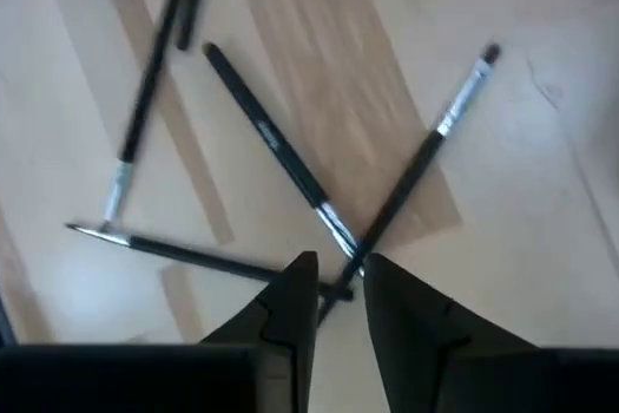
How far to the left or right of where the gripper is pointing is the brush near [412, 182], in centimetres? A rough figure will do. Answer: right 3 centimetres
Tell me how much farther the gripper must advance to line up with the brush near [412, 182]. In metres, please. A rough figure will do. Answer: 0.04 metres
